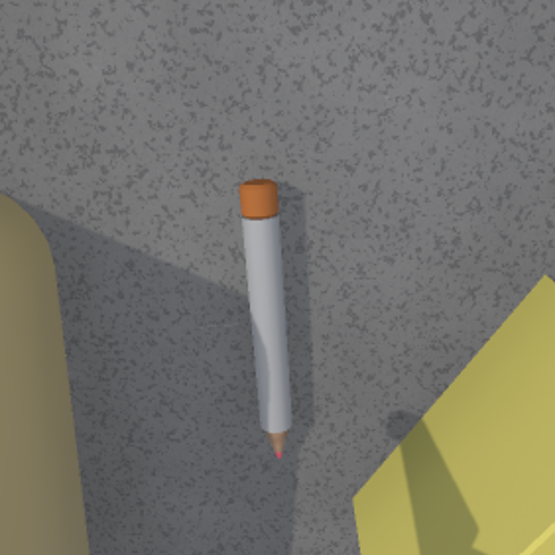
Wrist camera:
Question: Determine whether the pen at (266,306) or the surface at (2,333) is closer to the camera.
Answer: the surface at (2,333)

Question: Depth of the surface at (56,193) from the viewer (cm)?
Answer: 16.9 centimeters

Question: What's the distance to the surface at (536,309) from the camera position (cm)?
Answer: 16.8 centimeters

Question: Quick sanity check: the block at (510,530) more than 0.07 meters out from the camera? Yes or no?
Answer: yes

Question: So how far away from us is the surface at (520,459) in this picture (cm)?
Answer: 14.1 centimeters

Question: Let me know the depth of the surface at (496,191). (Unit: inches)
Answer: 6.6 inches

